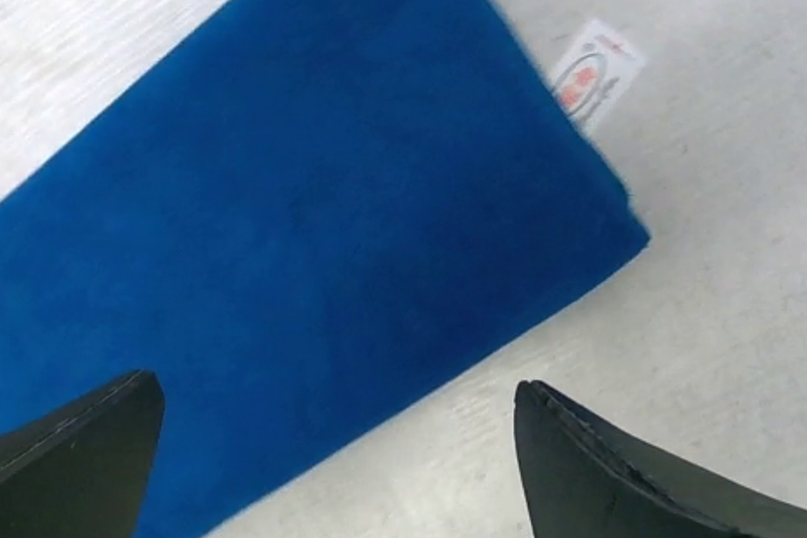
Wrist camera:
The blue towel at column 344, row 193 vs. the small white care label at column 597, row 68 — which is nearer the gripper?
blue towel

